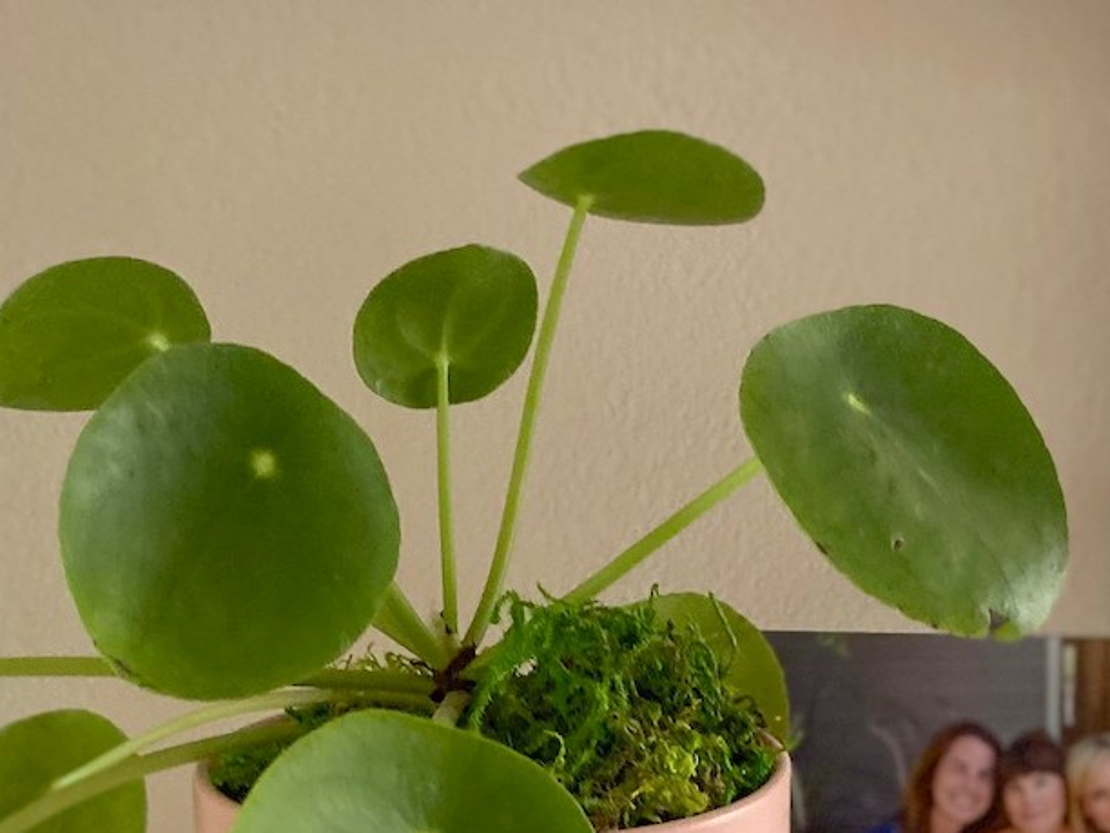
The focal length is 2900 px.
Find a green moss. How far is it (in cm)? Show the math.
Location: (592, 715)
Endpoints: (222, 759), (760, 719)
Apparent span = sqrt((760 - 222)^2 + (759 - 719)^2) = 539 px
True span: about 11.6 cm
Depth = focal length * true span / apparent span = 2900 * 11.6 / 539 = 62.4 cm
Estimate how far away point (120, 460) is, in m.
0.538
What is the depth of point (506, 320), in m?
0.641
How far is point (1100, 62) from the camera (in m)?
0.902
